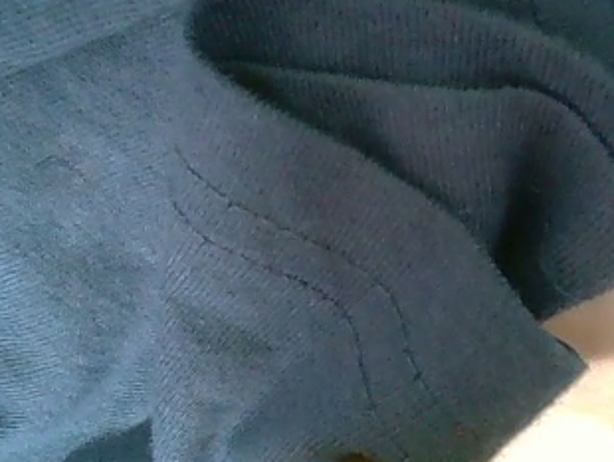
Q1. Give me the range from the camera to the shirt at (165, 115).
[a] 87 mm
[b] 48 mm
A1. [a] 87 mm

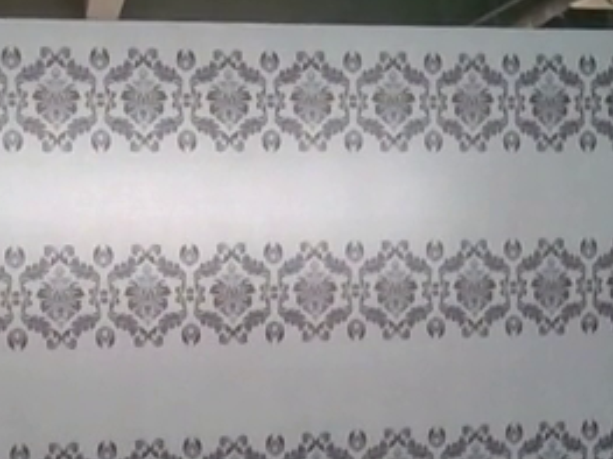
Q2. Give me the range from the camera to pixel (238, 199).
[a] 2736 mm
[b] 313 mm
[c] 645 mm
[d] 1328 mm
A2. [c] 645 mm

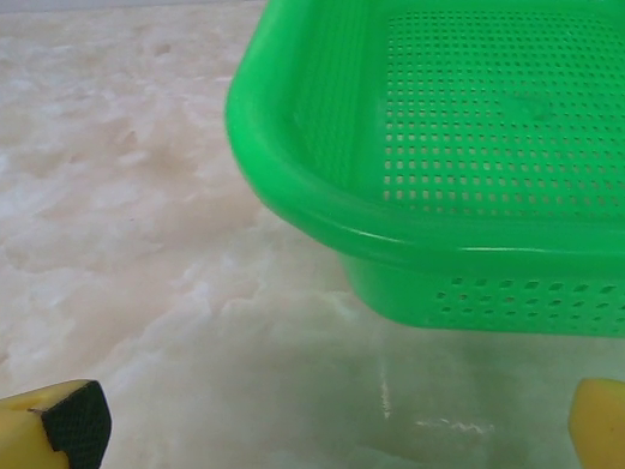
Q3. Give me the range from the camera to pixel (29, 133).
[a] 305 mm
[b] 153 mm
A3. [a] 305 mm

